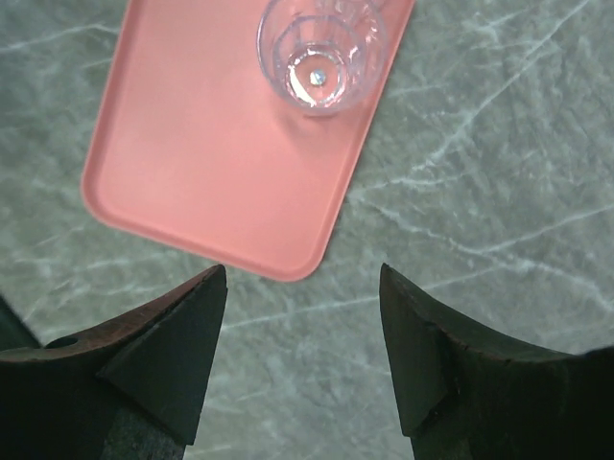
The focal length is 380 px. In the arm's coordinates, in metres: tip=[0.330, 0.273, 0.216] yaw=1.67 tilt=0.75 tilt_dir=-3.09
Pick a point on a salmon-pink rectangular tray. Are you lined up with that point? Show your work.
Salmon-pink rectangular tray: at (203, 167)
Where the gripper would land, going straight down: (300, 221)
Offset right in the picture: about -0.087 m
Offset up in the picture: about 0.049 m
Picture right, in the arm's axes = (cos(yaw), sin(yaw)) = (cos(1.67), sin(1.67)) = (-0.099, 0.995)
Picture up, in the arm's axes = (-sin(yaw), cos(yaw)) = (-0.995, -0.099)
Move = offset right * picture right + offset up * picture up = -0.087 * (-0.099, 0.995) + 0.049 * (-0.995, -0.099) = (-0.040, -0.091) m
New position = tip + move = (0.330, 0.273) + (-0.040, -0.091) = (0.290, 0.182) m
Distance to move = sqrt((-0.040)^2 + (-0.091)^2) = 0.099 m
Lined up (within 0.02 m)? 0.099 >= 0.02, so no
